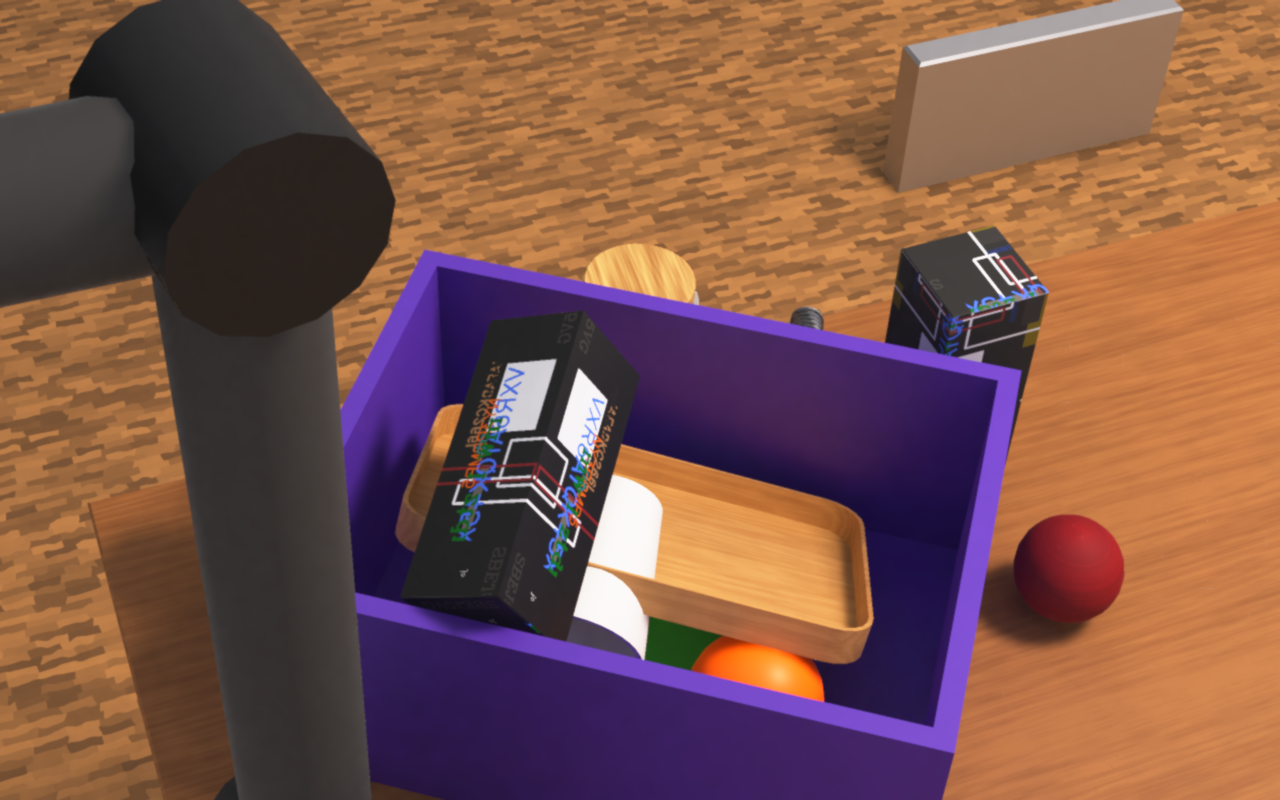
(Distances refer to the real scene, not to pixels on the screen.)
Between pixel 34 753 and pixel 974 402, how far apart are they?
3.756 feet

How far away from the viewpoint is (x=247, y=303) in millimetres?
679

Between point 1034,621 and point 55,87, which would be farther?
point 55,87

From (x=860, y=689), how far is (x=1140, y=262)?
0.505 m

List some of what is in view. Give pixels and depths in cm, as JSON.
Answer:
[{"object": "box", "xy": [525, 476], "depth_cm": 107.4}]

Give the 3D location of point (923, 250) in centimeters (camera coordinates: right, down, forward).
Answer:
(18.9, -10.0, 127.2)

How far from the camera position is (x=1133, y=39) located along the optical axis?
256.5 cm

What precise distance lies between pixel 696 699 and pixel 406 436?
13.24 inches

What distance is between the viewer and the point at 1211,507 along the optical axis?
1368 mm

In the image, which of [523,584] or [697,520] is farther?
[697,520]

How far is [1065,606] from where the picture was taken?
1.249 meters

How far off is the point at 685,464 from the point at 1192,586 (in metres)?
0.361

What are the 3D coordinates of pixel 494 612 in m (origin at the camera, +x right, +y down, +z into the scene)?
(-0.080, 0.117, 1.055)

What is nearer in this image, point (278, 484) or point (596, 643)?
point (278, 484)

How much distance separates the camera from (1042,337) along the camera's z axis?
1486mm

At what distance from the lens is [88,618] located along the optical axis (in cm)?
205.4

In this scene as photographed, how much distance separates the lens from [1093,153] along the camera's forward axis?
268.1 cm

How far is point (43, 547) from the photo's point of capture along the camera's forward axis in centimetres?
212.1
